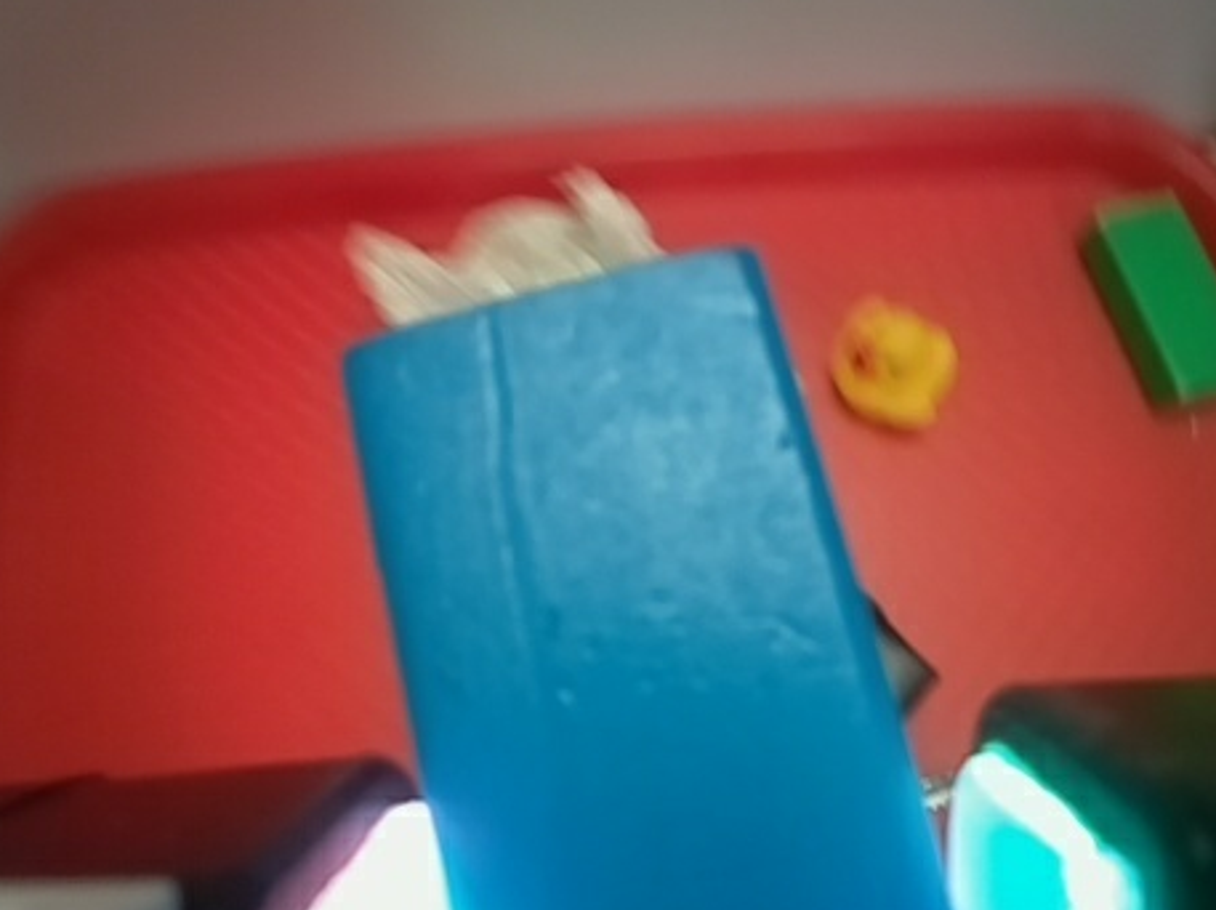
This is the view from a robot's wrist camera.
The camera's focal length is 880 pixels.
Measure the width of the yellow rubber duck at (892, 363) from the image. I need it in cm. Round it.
Approx. 4 centimetres
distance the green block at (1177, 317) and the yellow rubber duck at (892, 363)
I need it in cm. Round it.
Approx. 9 centimetres
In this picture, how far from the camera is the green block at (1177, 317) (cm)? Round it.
Approx. 26 centimetres
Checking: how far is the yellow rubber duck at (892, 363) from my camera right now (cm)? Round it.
Approx. 26 centimetres
